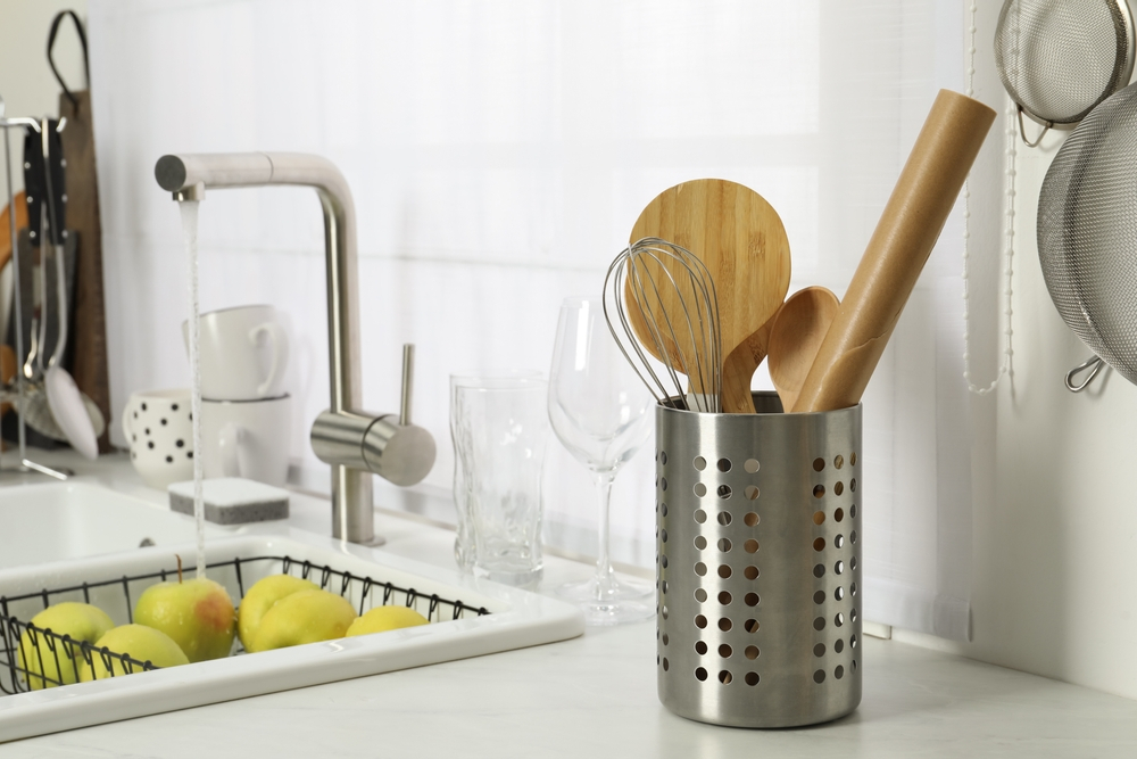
Operator: What's the range from the camera to the round wooden paddle spoon seen at x=732, y=270, in cm?
Robot: 115.6 cm
Operator: From where this photo was taken, how far away is the metal whisk, in cm?
Robot: 115.5 cm
Operator: Next, the distance between the round wooden paddle spoon seen at x=732, y=270 and the metal whisk seen at x=667, y=321. (in cm)
Robot: 4.8 cm
Operator: Guess how far the wooden rolling pin is from the lens. (in cm)
Robot: 107.9 cm
Operator: Who's closer to the camera, the surface at x=498, y=493 or the surface at x=981, y=312?
Robot: The surface at x=981, y=312
Operator: For the log: distance between the wooden rolling pin seen at x=896, y=252 and the wine glass seen at x=599, y=440, in cm?
Robot: 34.1 cm
